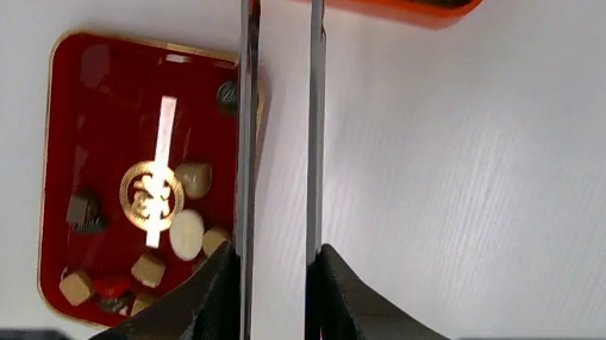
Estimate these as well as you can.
(1) Is moving left what the brown block @ x=75, y=287 must do to come in line with the stationary gripper? (Y/N)
Solution: N
(2) Picture-wise, is the brown block @ x=75, y=287 up or down from the dark red tray @ x=110, y=81?
Solution: Down
(3) Hey, if I nudge the gripper 0.09 meters forward, are the fingertips going to end up past the brown block @ x=75, y=287? (Y/N)
Solution: N
(4) are my fingertips right of the dark red tray @ x=110, y=81? (Y/N)
Solution: Y
